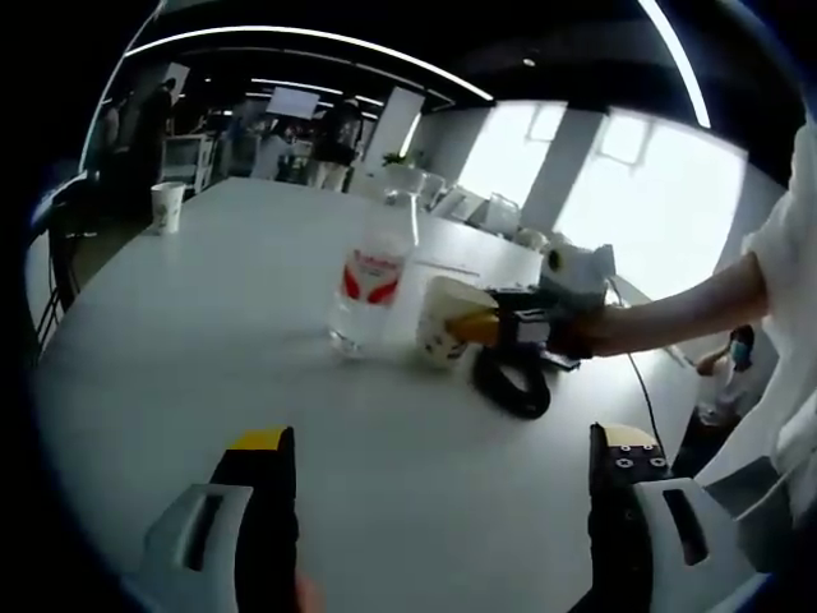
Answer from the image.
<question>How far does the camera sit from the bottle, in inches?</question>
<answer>8.0</answer>
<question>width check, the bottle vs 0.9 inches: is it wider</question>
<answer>Yes.</answer>
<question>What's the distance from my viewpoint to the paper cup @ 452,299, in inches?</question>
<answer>10.0</answer>
